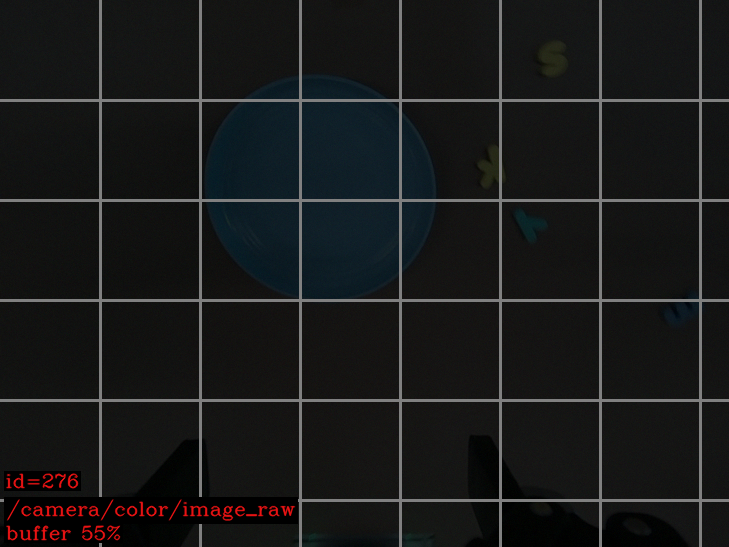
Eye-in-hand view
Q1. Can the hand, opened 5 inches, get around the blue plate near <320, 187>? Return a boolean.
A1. false

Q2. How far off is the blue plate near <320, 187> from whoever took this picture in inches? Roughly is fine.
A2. 16 inches, roughly.

